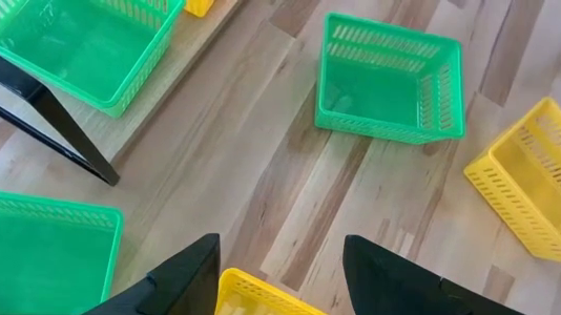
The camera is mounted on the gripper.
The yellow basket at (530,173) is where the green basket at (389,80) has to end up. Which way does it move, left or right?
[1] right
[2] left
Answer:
1
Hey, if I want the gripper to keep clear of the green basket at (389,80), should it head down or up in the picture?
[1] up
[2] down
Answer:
2
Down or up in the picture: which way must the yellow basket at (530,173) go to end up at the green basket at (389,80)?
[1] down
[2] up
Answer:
2
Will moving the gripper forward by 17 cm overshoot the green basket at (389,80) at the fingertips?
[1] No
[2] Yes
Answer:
1
